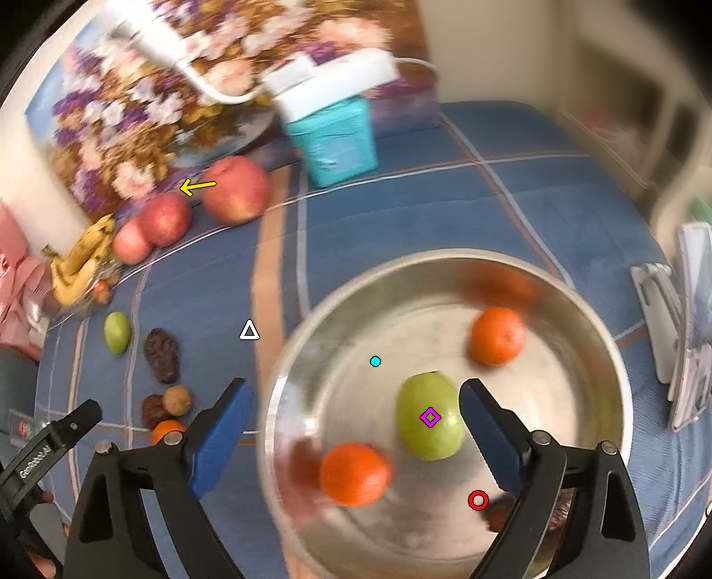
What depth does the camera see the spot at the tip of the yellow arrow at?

~31.0 centimeters

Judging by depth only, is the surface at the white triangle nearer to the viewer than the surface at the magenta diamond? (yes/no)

No

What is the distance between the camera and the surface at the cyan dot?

~18.1 centimeters

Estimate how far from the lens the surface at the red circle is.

~12.5 centimeters

